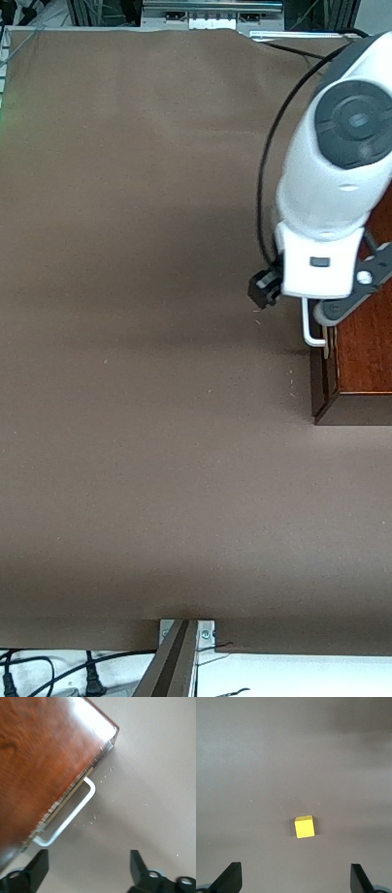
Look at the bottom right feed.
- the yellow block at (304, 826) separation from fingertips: 35 cm
